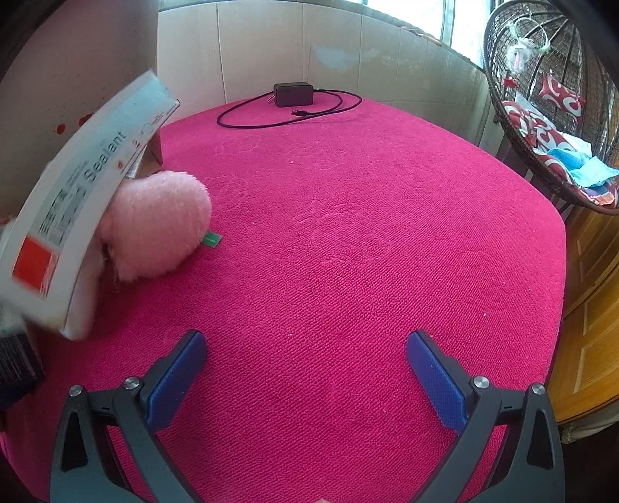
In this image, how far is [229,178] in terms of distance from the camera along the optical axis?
205mm

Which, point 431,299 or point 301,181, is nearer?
point 431,299

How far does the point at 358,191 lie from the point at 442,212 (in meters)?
0.075

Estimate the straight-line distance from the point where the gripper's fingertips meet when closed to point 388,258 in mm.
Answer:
66

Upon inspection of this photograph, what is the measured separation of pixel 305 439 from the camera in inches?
3.28

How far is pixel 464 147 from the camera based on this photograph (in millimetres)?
274

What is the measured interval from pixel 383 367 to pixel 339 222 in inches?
3.99

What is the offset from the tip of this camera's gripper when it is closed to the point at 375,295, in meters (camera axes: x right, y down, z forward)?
(0.038, -0.018, 0.001)

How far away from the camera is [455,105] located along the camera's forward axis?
3.089ft

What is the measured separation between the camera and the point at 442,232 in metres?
0.162

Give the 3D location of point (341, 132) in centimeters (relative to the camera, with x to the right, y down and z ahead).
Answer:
(4.5, -16.8, 27.4)

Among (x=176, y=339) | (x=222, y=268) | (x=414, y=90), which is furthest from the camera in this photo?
(x=414, y=90)

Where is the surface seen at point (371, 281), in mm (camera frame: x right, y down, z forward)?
(38, 11, 136)

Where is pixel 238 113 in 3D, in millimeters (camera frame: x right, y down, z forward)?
(-116, -254, 340)

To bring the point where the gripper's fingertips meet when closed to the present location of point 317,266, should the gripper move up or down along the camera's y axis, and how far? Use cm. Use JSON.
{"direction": "up", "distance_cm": 3.4}

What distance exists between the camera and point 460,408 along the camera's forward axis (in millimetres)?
56

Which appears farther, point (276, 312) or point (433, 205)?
point (433, 205)

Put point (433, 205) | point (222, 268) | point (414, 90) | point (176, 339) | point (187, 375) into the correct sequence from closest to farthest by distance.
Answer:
point (187, 375) < point (176, 339) < point (222, 268) < point (433, 205) < point (414, 90)

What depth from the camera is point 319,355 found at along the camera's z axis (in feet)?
0.359

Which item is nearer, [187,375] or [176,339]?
[187,375]

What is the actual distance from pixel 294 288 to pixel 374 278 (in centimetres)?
4.7

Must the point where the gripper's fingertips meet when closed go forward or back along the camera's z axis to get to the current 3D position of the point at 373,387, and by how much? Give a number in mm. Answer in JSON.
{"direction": "back", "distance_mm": 31}

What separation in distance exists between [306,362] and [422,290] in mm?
80

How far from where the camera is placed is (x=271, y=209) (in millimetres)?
175

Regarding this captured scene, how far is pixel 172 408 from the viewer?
0.221 ft

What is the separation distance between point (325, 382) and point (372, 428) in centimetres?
3.2

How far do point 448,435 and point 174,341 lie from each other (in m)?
0.150
